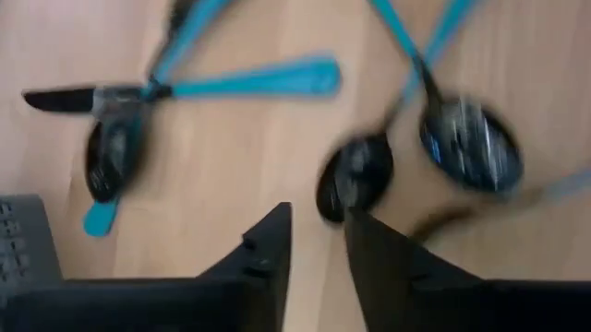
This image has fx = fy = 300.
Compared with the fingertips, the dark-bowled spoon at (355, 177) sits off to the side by 18 mm right.
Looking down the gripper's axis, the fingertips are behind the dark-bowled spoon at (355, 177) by 39 mm.
